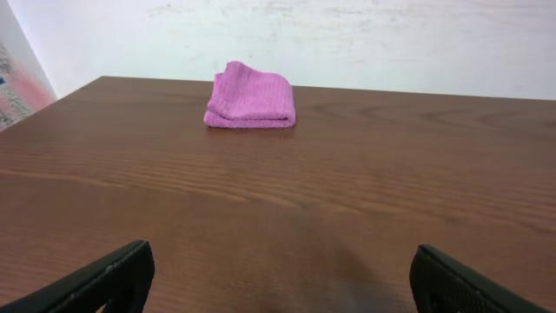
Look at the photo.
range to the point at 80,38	675 millimetres
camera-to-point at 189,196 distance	346 millimetres
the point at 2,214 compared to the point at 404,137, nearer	the point at 2,214
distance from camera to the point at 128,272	81 millimetres
